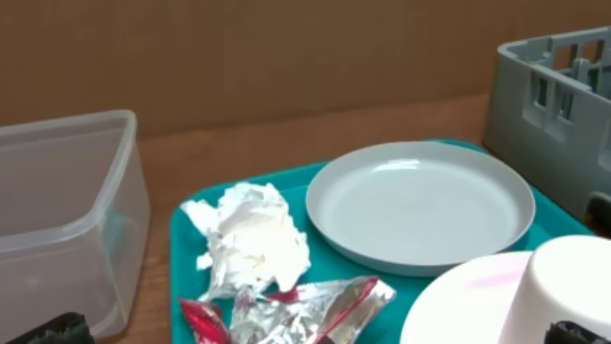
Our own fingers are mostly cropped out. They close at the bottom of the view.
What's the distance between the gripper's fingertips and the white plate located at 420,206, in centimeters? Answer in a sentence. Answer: The Euclidean distance from the gripper fingertips to the white plate located at 420,206 is 33.6 cm.
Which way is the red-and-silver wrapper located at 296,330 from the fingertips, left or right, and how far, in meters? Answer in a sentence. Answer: The lateral move that lines the hand up with the red-and-silver wrapper located at 296,330 is 0.013 m to the left.
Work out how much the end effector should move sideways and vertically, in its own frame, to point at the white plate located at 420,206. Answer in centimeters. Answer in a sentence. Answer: To center the white plate located at 420,206 on the tool axis, the gripper moves 8.8 cm to the right and 13.9 cm down.
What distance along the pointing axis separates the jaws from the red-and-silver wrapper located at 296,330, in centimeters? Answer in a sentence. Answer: The approach-axis offset between the TCP and the red-and-silver wrapper located at 296,330 is 13.5 cm.
